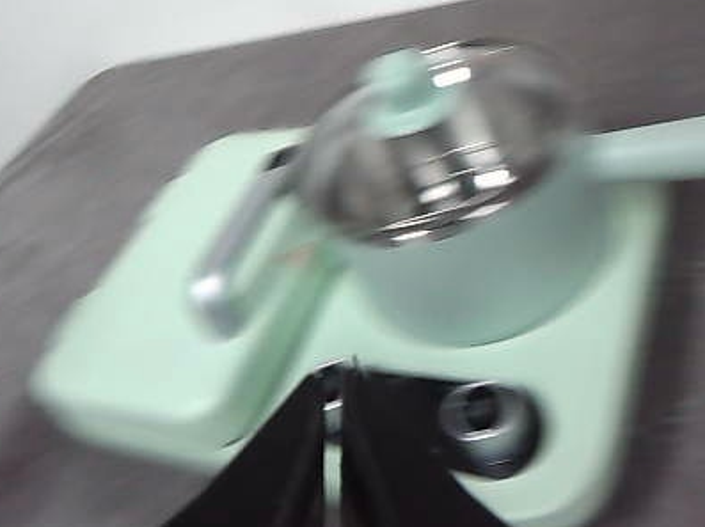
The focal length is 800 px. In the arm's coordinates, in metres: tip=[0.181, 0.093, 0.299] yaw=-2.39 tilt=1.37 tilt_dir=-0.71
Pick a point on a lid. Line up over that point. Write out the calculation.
Lid: pixel (446, 130)
Going straight down, the gripper lands: below the image
Gap right in the image ≈ 0.007 m
Gap up in the image ≈ 0.284 m
Image right, in the arm's axes = (cos(yaw), sin(yaw)) = (cos(-2.39), sin(-2.39)) = (-0.731, -0.683)
Image up, in the arm's axes = (-sin(yaw), cos(yaw)) = (0.683, -0.731)
Move = gap right · image right + gap up · image up = 0.007 · (-0.731, -0.683) + 0.284 · (0.683, -0.731) = (0.189, -0.212) m
Target = tip + move = (0.181, 0.093) + (0.189, -0.212) = (0.370, -0.119) m
Distance to move = √(0.189² + (-0.212)²) = 0.284 m
Lined up to begin with (within 0.02 m)? 0.284 ≥ 0.02, so no
